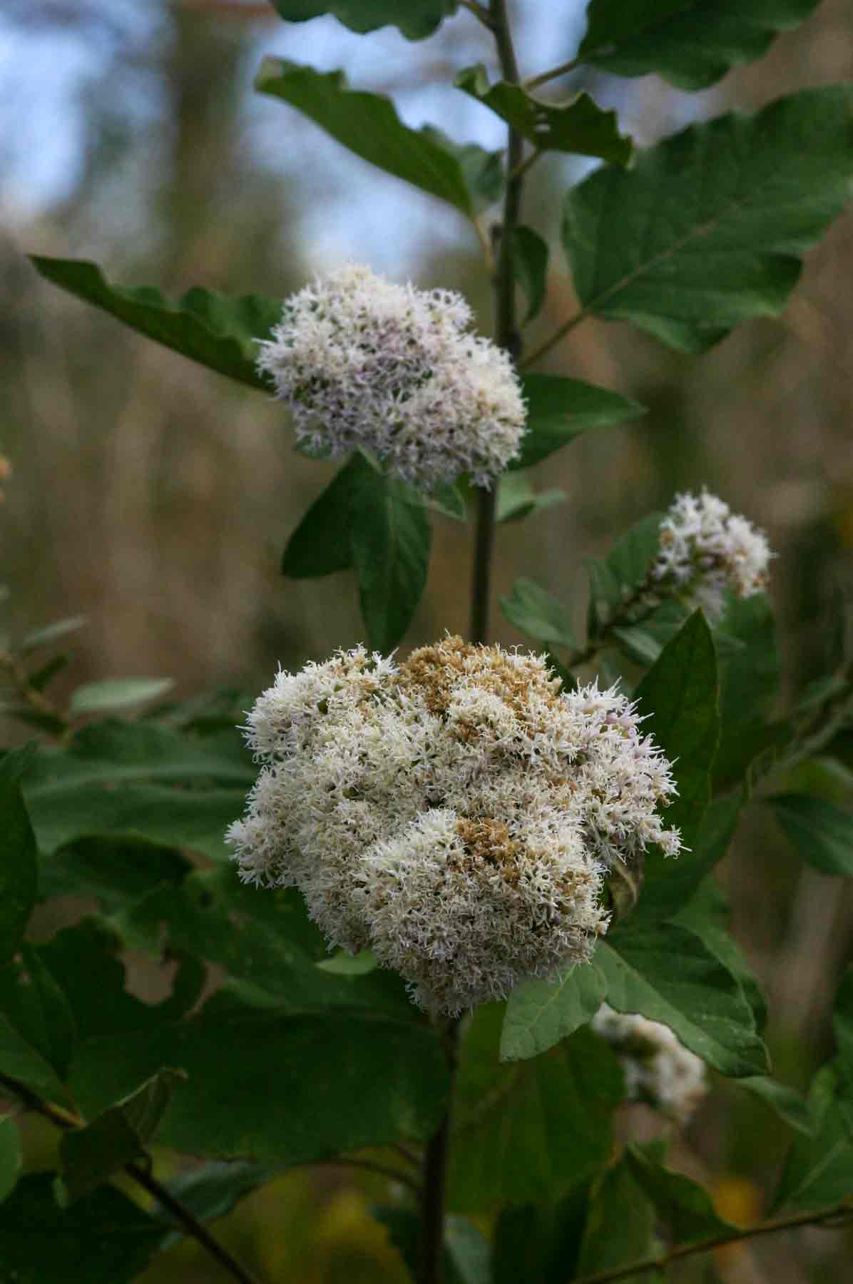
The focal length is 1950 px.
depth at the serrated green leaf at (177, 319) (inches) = 16.5
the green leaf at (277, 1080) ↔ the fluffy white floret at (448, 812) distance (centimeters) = 11.2
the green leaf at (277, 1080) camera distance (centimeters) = 43.5
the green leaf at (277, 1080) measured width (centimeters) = 4.4
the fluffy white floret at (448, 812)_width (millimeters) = 78
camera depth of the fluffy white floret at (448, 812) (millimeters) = 353
